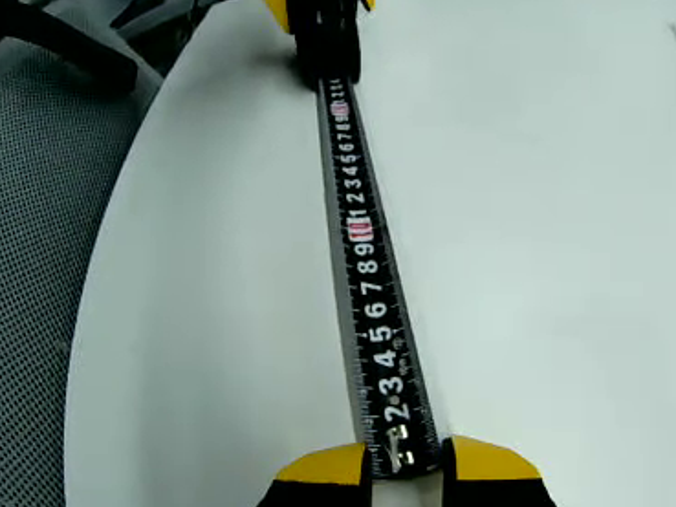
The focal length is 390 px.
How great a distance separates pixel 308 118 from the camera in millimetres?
239

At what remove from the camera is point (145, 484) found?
127mm

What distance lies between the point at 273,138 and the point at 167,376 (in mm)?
151

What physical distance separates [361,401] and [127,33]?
1.142 metres

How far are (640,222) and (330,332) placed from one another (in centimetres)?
16.2

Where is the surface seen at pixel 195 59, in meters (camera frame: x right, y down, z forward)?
(-0.154, -0.194, 0.344)

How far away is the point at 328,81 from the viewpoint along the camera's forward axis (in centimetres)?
24.5

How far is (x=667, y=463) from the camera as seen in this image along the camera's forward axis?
9.1 cm

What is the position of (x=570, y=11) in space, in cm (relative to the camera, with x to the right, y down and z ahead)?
(24.6, -27.6, 31.4)

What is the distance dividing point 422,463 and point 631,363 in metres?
0.094

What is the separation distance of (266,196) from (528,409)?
0.160 metres

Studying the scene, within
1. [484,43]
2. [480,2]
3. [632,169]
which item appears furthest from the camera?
[480,2]

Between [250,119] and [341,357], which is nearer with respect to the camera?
[341,357]

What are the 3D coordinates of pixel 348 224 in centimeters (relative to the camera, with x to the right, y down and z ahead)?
(0.5, -1.3, 17.2)

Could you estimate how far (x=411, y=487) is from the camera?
0.369 ft

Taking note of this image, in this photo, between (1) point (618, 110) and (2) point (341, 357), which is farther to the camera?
(1) point (618, 110)

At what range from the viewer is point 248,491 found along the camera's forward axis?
122mm

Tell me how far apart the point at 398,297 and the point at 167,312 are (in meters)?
0.109

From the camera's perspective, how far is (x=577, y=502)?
0.095 metres

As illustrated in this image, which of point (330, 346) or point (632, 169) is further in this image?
point (632, 169)

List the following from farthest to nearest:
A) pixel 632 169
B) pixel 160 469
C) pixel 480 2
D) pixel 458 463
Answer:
pixel 480 2
pixel 632 169
pixel 160 469
pixel 458 463

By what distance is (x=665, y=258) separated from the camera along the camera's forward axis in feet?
0.453

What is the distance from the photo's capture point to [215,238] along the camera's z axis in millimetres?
193
